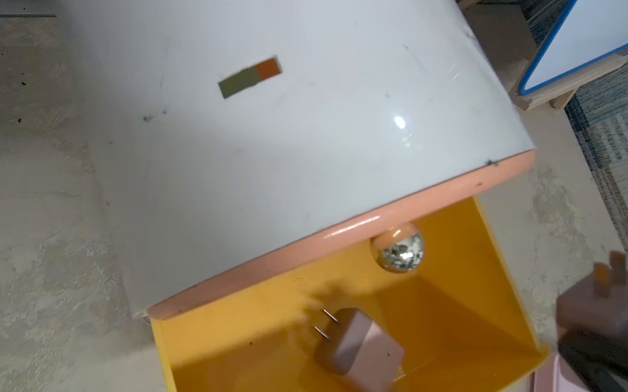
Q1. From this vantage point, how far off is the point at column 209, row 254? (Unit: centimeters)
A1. 12.5 cm

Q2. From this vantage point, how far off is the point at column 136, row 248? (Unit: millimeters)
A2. 146 mm

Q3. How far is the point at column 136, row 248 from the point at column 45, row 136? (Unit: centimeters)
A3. 23.8 cm

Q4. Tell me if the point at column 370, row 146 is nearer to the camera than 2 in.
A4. Nope

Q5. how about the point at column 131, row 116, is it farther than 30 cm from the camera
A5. Nope

